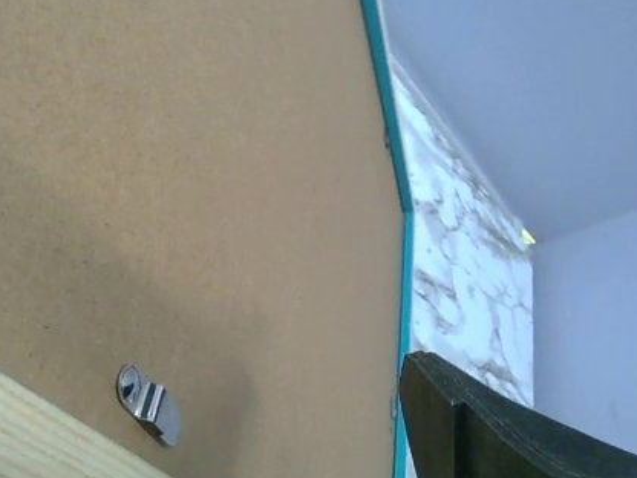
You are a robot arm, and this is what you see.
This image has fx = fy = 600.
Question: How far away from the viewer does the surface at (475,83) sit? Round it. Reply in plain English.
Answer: It's roughly 26 inches from the lens.

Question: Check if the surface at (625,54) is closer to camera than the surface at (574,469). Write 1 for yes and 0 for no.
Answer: 0

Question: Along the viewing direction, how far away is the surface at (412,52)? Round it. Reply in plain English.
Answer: It's roughly 26 inches from the lens.

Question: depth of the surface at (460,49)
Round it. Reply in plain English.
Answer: Approximately 25 inches.

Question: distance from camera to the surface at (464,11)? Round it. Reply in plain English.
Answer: Roughly 24 inches from the viewpoint.

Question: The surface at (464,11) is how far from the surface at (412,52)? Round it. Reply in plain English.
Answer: It comes to 3 inches.

